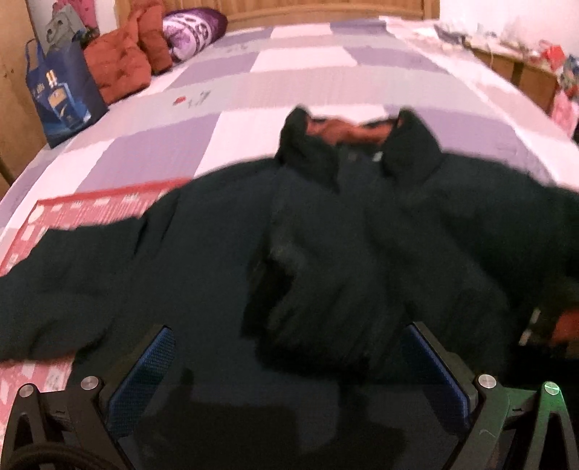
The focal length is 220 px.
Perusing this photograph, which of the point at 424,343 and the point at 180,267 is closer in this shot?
the point at 424,343

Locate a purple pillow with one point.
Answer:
(195,28)

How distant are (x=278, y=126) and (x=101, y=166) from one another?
0.375m

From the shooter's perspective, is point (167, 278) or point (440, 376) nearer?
point (440, 376)

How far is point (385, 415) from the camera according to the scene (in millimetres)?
109

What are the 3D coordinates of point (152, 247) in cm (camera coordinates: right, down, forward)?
(-13.8, 0.4, 21.8)

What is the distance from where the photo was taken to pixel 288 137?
0.805 feet

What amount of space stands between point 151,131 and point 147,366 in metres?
0.478

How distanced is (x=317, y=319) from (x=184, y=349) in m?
0.110

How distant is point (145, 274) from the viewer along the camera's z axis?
0.654ft

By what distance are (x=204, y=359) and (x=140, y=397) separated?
94 mm

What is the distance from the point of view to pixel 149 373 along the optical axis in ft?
0.233

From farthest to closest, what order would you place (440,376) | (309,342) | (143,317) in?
(143,317) > (309,342) > (440,376)

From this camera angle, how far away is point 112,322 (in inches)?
6.58

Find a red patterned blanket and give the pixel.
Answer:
[54,217]

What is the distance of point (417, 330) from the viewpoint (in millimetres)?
85

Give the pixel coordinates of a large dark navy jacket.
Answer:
[224, 260]

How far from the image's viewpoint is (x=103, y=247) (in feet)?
0.651

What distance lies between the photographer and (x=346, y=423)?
11.2 centimetres

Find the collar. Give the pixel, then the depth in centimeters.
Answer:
(343, 131), 27.2 centimeters

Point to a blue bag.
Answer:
(65, 98)

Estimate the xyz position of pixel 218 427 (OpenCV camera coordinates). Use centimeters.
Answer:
(-4.5, 12.5, 11.8)
